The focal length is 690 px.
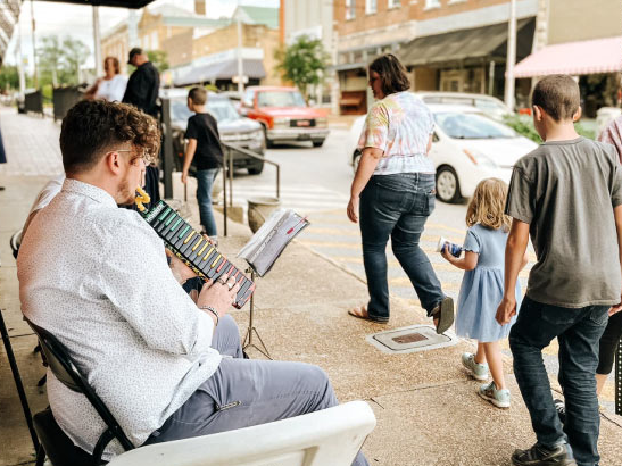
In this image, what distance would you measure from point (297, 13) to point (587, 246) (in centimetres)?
4357

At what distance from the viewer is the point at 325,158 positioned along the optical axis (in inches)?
677

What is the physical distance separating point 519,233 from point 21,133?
24.5 m

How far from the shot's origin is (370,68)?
4.66 m

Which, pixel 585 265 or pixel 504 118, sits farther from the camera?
pixel 504 118

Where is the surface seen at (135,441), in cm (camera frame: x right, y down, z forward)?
(-52, 61, 206)

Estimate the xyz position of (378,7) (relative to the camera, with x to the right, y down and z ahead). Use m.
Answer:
(3.34, -11.24, 34.19)

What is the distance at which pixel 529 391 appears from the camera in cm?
296

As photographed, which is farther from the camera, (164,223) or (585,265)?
(585,265)

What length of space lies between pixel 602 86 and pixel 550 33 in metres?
2.94

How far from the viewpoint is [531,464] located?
118 inches

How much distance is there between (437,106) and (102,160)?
404 inches

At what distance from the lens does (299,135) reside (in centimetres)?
1871

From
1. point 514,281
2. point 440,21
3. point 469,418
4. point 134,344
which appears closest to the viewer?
point 134,344

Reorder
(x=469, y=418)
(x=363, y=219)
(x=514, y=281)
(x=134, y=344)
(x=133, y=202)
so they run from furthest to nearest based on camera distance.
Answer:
(x=363, y=219) → (x=469, y=418) → (x=514, y=281) → (x=133, y=202) → (x=134, y=344)

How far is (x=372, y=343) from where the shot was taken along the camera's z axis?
465 cm

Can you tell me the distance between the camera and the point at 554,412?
2.94 meters

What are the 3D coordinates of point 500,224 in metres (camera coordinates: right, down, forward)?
(1.04, -0.05, 3.79)

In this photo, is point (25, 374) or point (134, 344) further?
point (25, 374)

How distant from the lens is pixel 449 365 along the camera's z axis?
14.2 ft

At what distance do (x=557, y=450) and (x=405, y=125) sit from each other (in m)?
2.35

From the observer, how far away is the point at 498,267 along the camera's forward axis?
3820 millimetres

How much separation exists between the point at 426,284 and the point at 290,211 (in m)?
1.33
